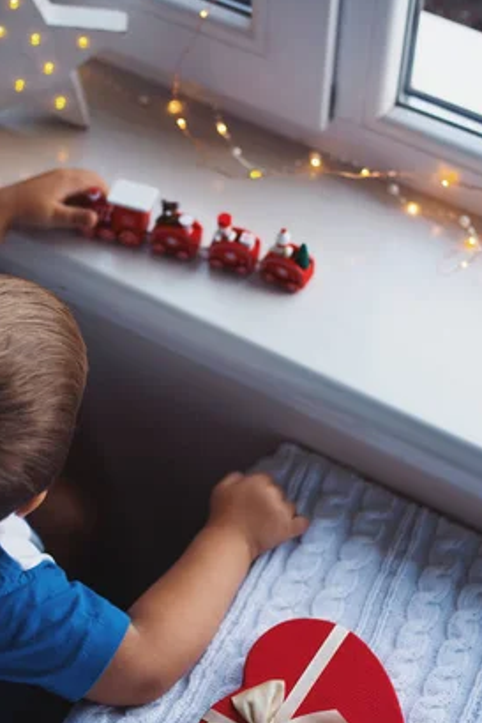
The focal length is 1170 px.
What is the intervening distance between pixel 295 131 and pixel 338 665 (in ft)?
1.87

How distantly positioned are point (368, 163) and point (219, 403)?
0.29m

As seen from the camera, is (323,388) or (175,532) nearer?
(323,388)

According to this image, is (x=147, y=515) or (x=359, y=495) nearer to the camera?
(x=359, y=495)

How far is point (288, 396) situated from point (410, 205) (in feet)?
0.80

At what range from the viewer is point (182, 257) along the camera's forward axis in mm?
1138

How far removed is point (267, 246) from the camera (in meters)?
1.15

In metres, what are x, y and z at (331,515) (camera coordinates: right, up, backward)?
(0.08, -0.14, -1.05)

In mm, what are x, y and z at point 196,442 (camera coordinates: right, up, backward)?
(-50, -91, -1310)

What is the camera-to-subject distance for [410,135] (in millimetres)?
1142

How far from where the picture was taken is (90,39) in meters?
1.18

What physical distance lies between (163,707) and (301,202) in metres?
0.53

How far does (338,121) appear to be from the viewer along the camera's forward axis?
1.19 meters

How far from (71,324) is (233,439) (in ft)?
1.33

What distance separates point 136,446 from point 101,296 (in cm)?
29

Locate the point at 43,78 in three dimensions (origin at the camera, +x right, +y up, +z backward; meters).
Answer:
(-0.21, 0.30, -1.21)

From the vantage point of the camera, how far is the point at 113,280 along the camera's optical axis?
1129 mm

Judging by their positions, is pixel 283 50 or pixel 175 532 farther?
pixel 175 532

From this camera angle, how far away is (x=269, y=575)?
102 centimetres

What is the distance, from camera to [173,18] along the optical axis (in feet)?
3.96

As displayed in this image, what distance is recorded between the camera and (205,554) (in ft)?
3.35
